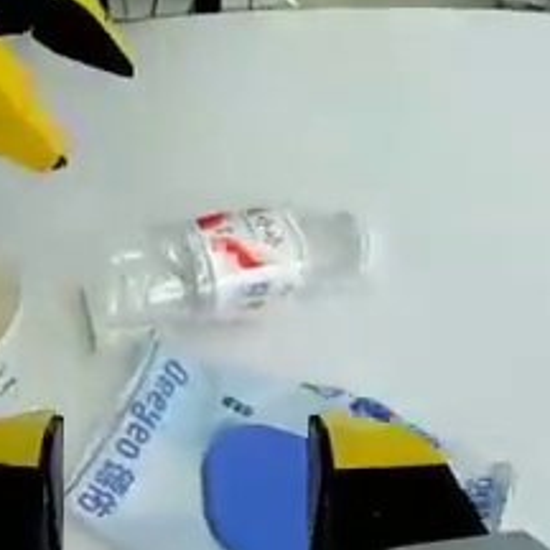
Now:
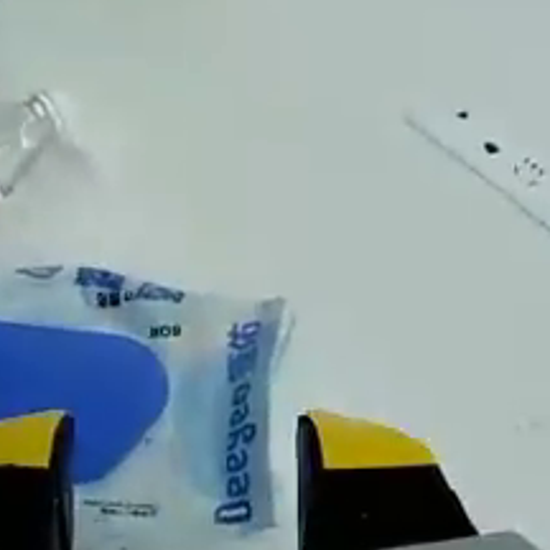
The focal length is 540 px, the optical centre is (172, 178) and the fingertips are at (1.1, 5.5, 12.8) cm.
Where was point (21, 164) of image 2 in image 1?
[320, 276]
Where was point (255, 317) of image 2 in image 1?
[488, 473]
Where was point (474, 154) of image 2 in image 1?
out of view
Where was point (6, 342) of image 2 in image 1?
[278, 449]
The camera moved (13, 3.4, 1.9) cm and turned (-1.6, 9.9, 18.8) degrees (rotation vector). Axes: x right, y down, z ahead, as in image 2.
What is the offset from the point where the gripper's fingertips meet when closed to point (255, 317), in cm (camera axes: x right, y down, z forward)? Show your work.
In image 1: (488, 473)
Lens distortion: too large to triangulate
Estimated depth ≈ 22.3 cm
Right of the camera ≈ 3.5 cm
Down from the camera ≈ 5.9 cm
From the fingertips = (right, down, depth) - fingertips = (3.5, 5.9, 22.3) - (1.1, 5.5, 12.8) = (2.4, 0.4, 9.5) cm
Between the fingers? no
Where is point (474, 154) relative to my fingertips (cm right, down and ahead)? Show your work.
In image 1: out of view, so can't triangulate
Estimated depth ≈ 29.5 cm
Right of the camera ≈ 18.6 cm
Down from the camera ≈ -1.5 cm
From the fingertips = (right, down, depth) - fingertips = (18.6, -1.5, 29.5) - (1.1, 5.5, 12.8) = (17.5, -7.0, 16.7) cm
Between the fingers? no
